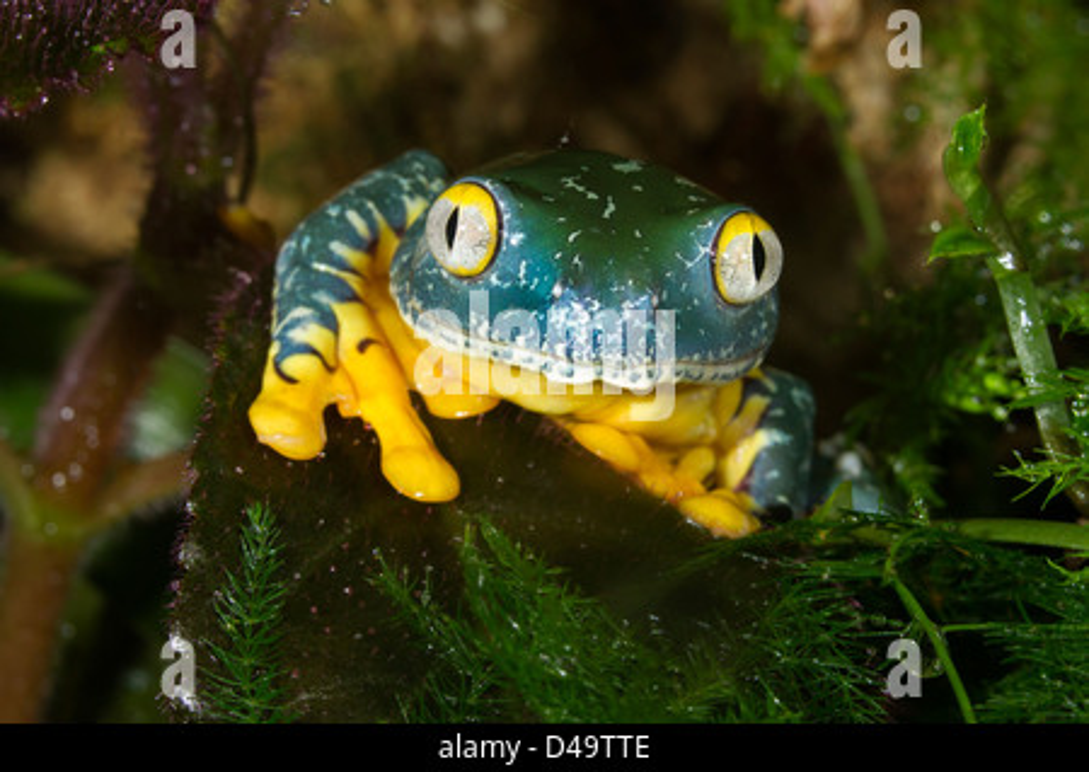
Prompt: What's the range from the camera to the leaf at (x=419, y=538)? Use cm.
Response: 8.4 centimetres

Prompt: Please determine how far apart the leaf at (x=419, y=538) and the frog at (x=545, y=327) are. Use cm.
Response: 1.3 centimetres

Prompt: how about the frog at (x=545, y=327), is it farther than 20 centimetres from the camera
Write 1 for yes and 0 for no.
Response: 0

Prompt: Under 4 centimetres from the camera, the point at (x=257, y=448)? Write 1 for yes and 0 for no.
Response: 0

Prompt: Which of the point at (x=623, y=347) and the point at (x=83, y=519) is the camera farther from?
Response: the point at (x=83, y=519)

Prompt: depth of the point at (x=1075, y=347)
Use cm.
Response: 10.3 centimetres

Prompt: The point at (x=83, y=519) is how far from the point at (x=623, y=347)? Use cm.
Response: 4.8 centimetres

